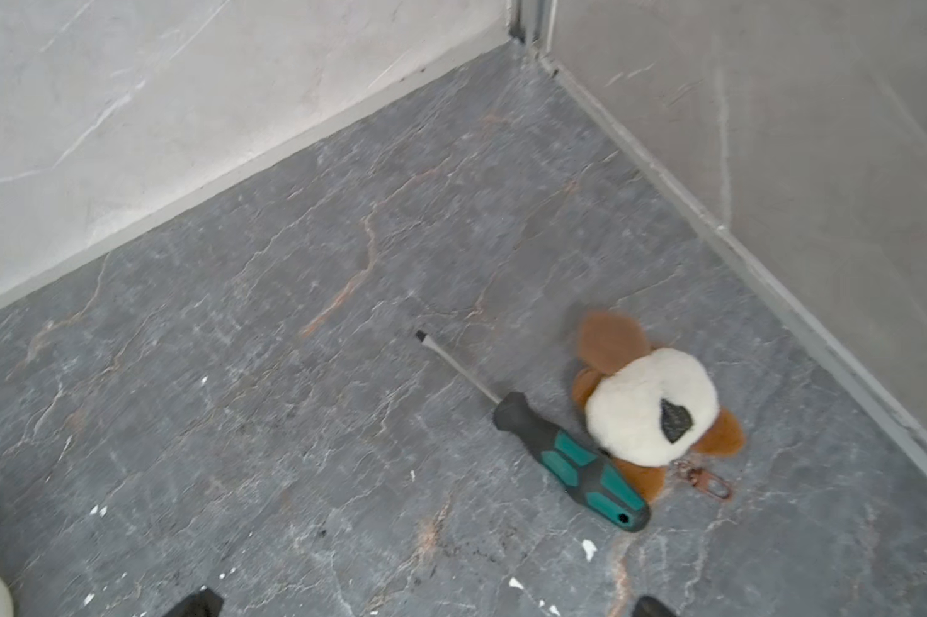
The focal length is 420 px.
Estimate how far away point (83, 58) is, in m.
0.311
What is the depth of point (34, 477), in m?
0.318
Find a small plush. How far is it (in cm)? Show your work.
Location: (650, 407)
Edges: (586, 428), (698, 359)
Span in the image = √((698 − 586)² + (428 − 359)²) = 132 px
True span ≈ 7.5 cm
Depth = focal length × true span ÷ span in the image = 420 × 7.5 ÷ 132 = 23.9 cm
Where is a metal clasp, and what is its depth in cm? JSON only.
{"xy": [709, 481], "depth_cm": 26.0}
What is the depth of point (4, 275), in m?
0.384
